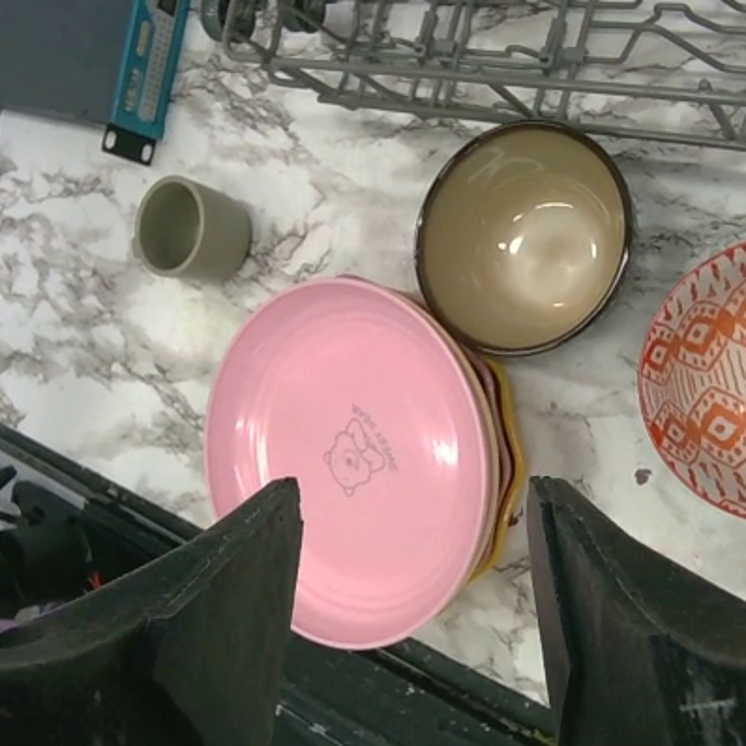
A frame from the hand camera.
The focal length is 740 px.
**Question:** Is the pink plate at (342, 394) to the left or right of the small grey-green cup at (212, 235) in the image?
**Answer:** right

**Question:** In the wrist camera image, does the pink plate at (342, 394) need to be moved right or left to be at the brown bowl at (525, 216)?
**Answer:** right

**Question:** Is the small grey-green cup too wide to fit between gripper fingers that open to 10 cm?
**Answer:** No.

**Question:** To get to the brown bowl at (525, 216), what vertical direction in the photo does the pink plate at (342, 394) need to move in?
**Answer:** up

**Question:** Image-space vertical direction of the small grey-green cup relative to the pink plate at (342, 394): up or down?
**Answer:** up

